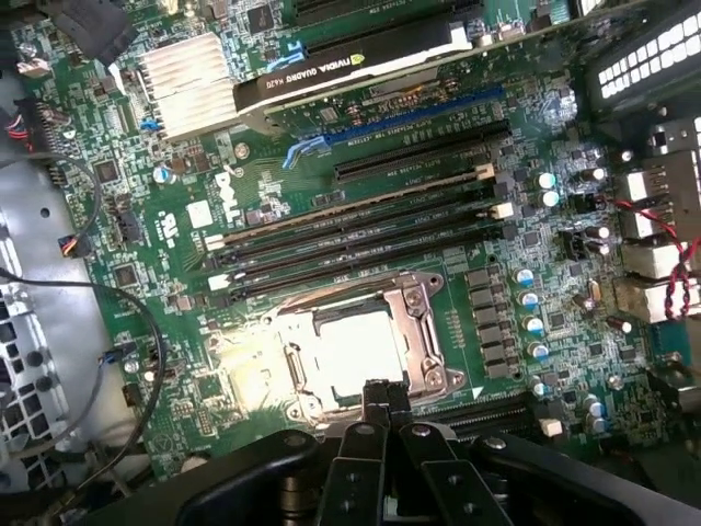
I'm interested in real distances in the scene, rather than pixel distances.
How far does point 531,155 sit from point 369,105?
0.094 m

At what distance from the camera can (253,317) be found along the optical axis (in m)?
0.244

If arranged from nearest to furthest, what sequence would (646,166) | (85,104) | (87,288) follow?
1. (646,166)
2. (85,104)
3. (87,288)

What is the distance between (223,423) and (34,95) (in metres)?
0.214

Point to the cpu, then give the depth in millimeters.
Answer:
(353, 352), 234 millimeters

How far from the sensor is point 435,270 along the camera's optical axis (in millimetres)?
232

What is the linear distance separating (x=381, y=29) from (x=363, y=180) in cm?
7.3

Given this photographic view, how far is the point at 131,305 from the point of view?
0.249m

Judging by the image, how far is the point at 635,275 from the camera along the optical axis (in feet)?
0.706

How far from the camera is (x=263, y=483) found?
9.1 cm

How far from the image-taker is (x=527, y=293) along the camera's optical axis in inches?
8.78

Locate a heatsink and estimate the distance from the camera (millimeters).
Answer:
(186,82), 220 millimeters

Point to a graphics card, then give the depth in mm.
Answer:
[351, 56], 155 mm

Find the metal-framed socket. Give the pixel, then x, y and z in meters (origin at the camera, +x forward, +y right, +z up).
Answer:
[421, 328], at (0.232, 0.038, -0.032)

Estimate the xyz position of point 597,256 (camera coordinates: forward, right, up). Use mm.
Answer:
(225, 130, 6)

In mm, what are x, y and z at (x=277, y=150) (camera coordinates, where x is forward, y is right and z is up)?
(231, -39, 63)

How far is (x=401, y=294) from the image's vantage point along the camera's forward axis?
229 mm

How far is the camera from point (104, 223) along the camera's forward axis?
24.4 centimetres

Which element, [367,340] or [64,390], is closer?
[367,340]

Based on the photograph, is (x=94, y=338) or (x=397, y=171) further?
(x=94, y=338)

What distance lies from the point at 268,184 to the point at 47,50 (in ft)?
0.465
